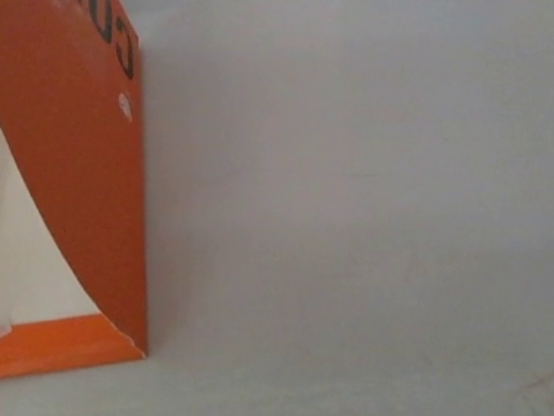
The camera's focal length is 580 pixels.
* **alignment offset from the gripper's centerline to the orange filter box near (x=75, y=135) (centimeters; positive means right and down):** (-5.3, -1.5)
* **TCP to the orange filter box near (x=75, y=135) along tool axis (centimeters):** 7.0
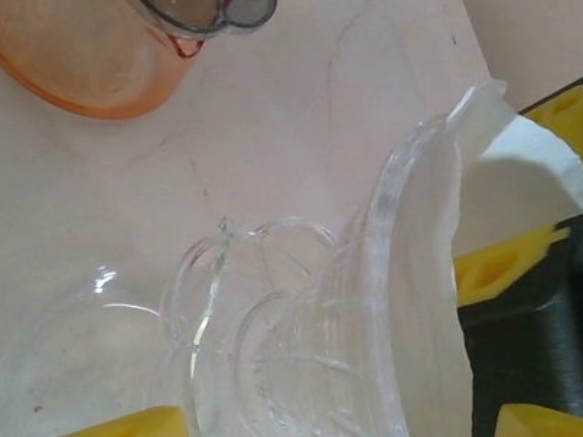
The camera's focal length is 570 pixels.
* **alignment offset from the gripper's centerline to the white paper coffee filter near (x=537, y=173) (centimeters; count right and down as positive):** (+4.6, -2.4)
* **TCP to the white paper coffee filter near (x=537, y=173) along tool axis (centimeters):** 5.7
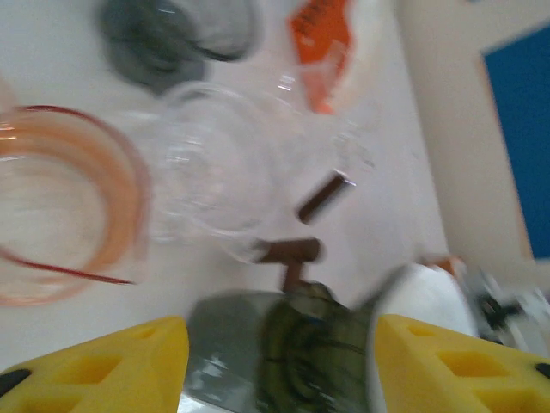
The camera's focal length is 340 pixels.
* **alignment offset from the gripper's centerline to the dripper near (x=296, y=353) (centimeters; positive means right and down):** (+1.1, +9.4)
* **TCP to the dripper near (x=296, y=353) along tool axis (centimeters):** 7.4
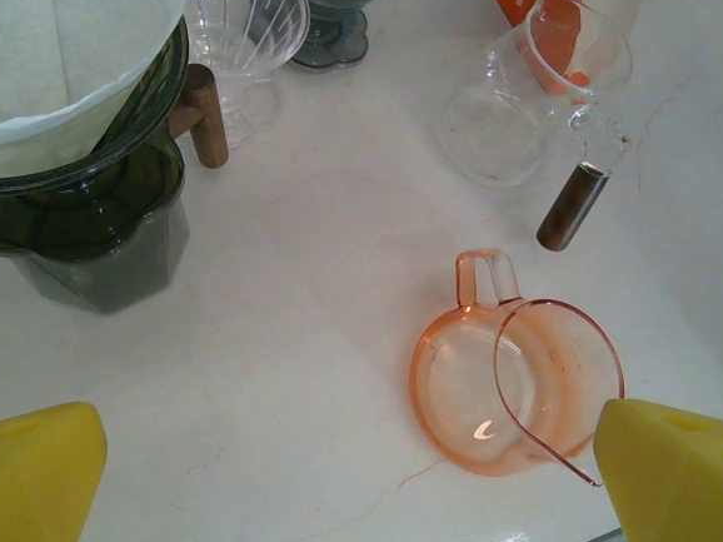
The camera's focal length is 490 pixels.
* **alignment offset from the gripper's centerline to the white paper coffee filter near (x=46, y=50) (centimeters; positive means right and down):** (-10.7, -5.9)
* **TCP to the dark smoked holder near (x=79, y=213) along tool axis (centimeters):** 11.4
